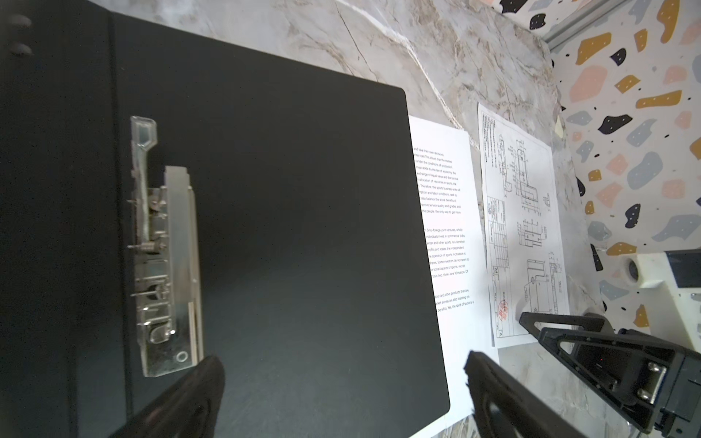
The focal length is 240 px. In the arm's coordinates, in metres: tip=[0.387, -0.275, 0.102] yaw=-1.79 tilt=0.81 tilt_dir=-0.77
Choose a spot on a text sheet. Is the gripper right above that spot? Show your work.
Text sheet: pixel (447, 227)
Where the gripper would land: (281, 332)
Offset right in the picture: about 0.179 m
Offset up in the picture: about 0.087 m
Picture right, in the arm's axes = (cos(yaw), sin(yaw)) = (cos(-1.79), sin(-1.79)) = (-0.217, -0.976)
Picture up, in the arm's axes = (-sin(yaw), cos(yaw)) = (0.976, -0.217)
Move = offset right * picture right + offset up * picture up = 0.179 * (-0.217, -0.976) + 0.087 * (0.976, -0.217) = (0.046, -0.194) m
New position = tip + move = (0.387, -0.275) + (0.046, -0.194) = (0.433, -0.469) m
Distance to move = sqrt(0.046^2 + (-0.194)^2) = 0.199 m
Lined up (within 0.02 m)? 0.199 >= 0.02, so no
